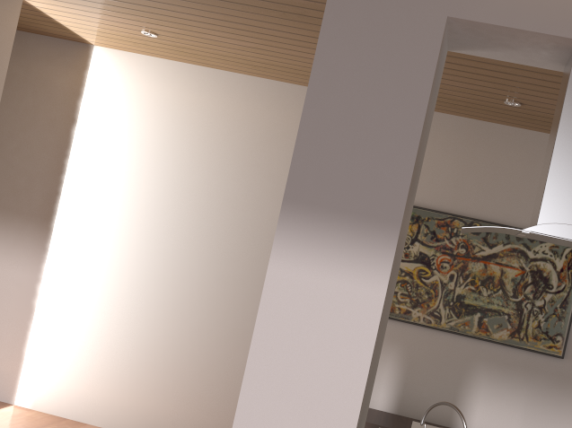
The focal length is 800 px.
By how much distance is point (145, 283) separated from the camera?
581cm

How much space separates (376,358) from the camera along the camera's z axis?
277 cm

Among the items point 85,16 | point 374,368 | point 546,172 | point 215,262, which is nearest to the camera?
point 546,172

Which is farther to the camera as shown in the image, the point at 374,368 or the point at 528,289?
the point at 528,289

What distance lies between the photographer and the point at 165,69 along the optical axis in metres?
5.91

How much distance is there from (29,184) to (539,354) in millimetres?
3863

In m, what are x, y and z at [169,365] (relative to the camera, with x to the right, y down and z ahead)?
(-0.83, 1.09, 5.73)

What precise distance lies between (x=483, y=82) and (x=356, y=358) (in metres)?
2.37

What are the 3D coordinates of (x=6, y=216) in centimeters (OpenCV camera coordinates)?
(-205, 3, 607)

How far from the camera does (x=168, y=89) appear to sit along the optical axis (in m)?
5.89

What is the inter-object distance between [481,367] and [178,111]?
2.81 metres

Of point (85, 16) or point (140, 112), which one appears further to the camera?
point (140, 112)

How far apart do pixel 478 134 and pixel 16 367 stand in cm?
373

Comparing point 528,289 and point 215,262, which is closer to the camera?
point 528,289

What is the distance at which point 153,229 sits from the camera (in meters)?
5.83

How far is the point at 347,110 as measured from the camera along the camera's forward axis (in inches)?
103

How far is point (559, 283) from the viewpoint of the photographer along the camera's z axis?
5.21 metres

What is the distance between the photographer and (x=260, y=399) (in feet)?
8.54

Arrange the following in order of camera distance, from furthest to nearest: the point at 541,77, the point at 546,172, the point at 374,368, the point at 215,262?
the point at 215,262
the point at 541,77
the point at 374,368
the point at 546,172

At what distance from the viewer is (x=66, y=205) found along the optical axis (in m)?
5.98

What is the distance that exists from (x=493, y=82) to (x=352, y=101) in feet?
6.53

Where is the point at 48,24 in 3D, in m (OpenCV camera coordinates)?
(-1.61, -1.29, 5.67)

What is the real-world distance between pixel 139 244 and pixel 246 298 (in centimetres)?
88
